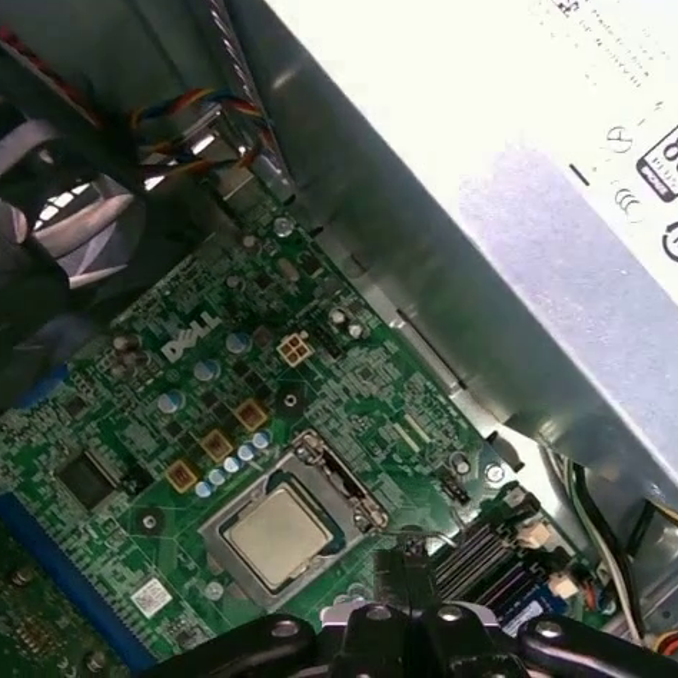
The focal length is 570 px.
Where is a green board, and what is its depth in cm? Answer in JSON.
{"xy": [213, 323], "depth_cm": 23.0}
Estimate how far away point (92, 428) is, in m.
0.228
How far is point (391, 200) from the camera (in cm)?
11.6
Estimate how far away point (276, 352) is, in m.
0.230
